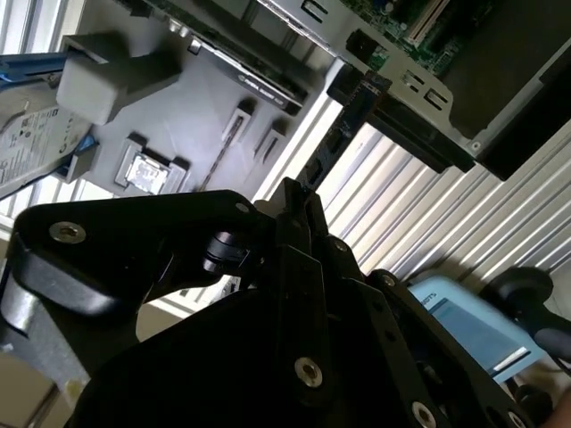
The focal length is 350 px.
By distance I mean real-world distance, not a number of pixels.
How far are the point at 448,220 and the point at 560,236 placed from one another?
0.133 metres

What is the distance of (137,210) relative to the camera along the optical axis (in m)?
0.087

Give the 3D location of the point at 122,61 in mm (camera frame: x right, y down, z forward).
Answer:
(-114, -107, 246)

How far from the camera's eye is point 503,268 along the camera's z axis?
1.375 feet

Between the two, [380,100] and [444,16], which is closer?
[380,100]

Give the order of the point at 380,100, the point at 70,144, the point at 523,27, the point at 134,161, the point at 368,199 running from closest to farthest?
the point at 380,100 < the point at 523,27 < the point at 70,144 < the point at 134,161 < the point at 368,199

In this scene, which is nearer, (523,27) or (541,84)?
(541,84)

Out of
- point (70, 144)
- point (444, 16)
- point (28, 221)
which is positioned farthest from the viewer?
point (70, 144)

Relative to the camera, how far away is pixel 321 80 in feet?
1.055

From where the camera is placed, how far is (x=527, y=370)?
0.721 metres

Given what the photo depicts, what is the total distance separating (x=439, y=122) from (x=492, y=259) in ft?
1.029

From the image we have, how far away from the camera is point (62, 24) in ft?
1.001

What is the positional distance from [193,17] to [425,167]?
25.5 centimetres

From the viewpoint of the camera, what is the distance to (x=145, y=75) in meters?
0.253

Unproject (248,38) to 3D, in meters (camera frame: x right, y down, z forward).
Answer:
(-0.031, -0.151, 0.303)

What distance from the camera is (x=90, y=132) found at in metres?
0.342

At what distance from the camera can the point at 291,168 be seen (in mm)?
364

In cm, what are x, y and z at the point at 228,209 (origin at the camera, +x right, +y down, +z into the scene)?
(-1.7, -0.1, 10.4)

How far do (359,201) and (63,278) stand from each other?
0.338 m

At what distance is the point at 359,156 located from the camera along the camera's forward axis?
14.03 inches

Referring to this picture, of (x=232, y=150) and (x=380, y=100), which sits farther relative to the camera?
(x=232, y=150)

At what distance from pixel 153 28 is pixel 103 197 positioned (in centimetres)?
19.5
